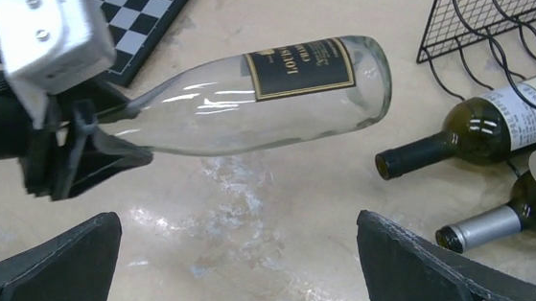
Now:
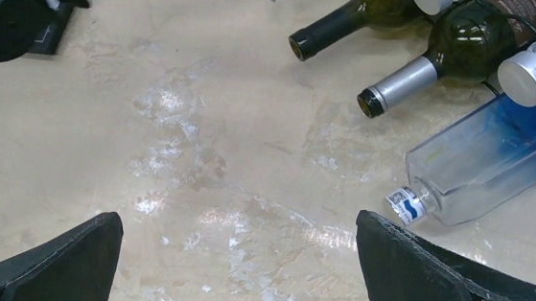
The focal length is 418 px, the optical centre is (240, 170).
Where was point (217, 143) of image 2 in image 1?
[279, 224]
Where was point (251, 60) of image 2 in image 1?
[327, 150]
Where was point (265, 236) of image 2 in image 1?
out of view
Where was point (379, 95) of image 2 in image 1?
[461, 236]
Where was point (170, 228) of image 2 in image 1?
[217, 300]
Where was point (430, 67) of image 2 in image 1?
[514, 219]
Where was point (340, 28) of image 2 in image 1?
[432, 153]
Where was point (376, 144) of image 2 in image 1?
hidden
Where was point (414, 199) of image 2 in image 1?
out of view
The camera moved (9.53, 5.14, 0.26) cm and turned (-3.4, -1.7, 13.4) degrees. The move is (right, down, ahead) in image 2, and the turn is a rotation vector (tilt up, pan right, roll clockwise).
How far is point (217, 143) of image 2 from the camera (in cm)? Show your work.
Match in image 1: (279, 224)
Lens distortion: small
With the camera's turn undone = (279, 224) rotated by (3.4, 1.7, -13.4) degrees = (300, 187)
Parallax in x = 300 - 217 = 83 px
Pixels from centre = 300 - 240 = 60 px
Depth = (focal length * move right - pixels from centre * move ahead) / parallax = (418 * 9.53 - 60 * 0.26) / 83 = (3983.54 - 15.6) / 83 = 3967.94 / 83 = 47.8 cm
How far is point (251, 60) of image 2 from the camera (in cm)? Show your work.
Match in image 1: (327, 150)
Lens distortion: small
With the camera's turn undone = (327, 150) rotated by (3.4, 1.7, -13.4) degrees = (330, 104)
Parallax in x = 330 - 251 = 79 px
Pixels from centre = 330 - 240 = 90 px
Depth = (focal length * move right - pixels from centre * move ahead) / parallax = (418 * 9.53 - 90 * 0.26) / 79 = (3983.54 - 23.4) / 79 = 3960.14 / 79 = 50.1 cm
